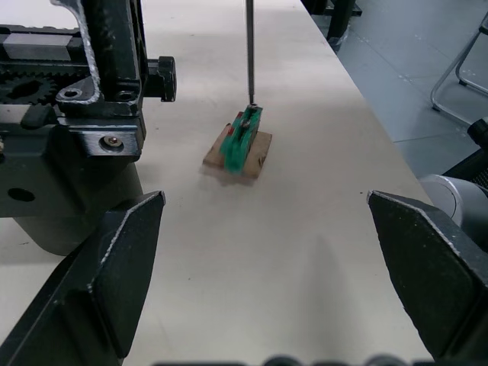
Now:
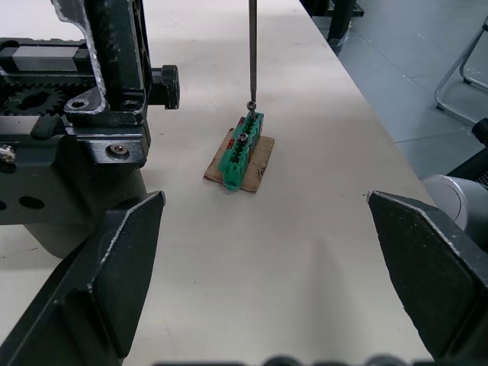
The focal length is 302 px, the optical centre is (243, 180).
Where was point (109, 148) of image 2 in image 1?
[103, 139]
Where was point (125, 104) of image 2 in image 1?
[120, 94]
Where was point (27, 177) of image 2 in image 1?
[16, 168]
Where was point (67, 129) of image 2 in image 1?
[59, 119]
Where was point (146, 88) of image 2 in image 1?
[142, 78]
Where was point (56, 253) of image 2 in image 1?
[47, 248]
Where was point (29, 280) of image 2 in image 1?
[19, 275]
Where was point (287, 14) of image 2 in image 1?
[286, 10]
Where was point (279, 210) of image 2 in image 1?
[276, 206]
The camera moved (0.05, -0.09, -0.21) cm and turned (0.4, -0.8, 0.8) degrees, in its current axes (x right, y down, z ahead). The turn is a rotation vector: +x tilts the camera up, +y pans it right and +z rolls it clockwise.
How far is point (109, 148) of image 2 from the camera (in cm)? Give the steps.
Match in image 1: (103, 139)
Lens distortion: small
With the camera's turn undone = (103, 139) rotated by (-0.4, 0.8, -0.8) degrees = (108, 143)
Parallax in y = 143 - 148 = -5 px, too small to triangulate
Depth: about 8.3 cm
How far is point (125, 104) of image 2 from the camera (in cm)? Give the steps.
Match in image 1: (120, 94)
Lens distortion: small
With the camera's turn undone = (120, 94) rotated by (-0.4, 0.8, -0.8) degrees = (124, 98)
Parallax in y = 98 - 104 = -6 px, too small to triangulate
Depth: about 8.3 cm
